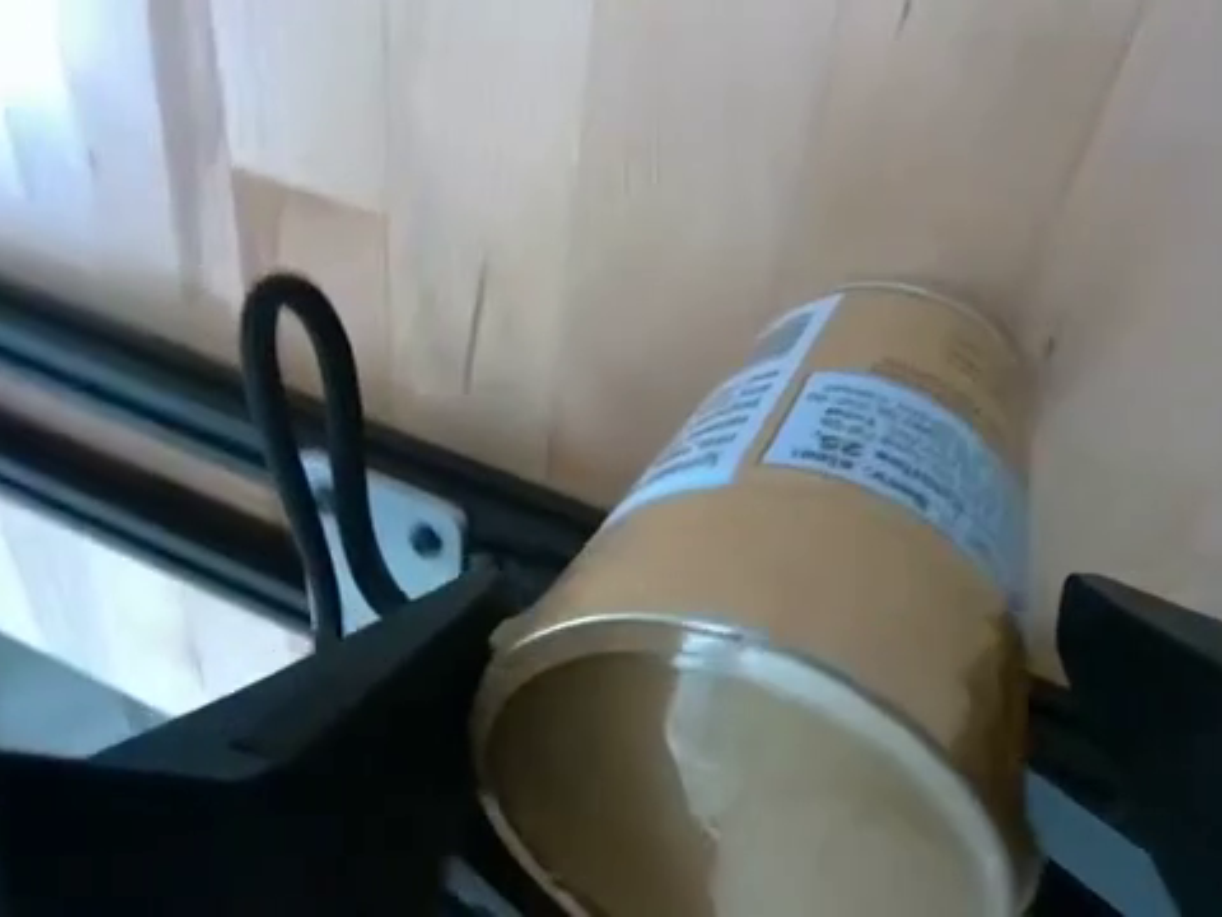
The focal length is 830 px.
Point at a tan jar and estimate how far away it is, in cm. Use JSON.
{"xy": [798, 599], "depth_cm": 7.2}
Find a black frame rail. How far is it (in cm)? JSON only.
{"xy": [126, 459], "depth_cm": 27.2}
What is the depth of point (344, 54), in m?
0.181
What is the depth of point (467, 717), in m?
0.089
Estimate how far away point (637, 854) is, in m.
0.092
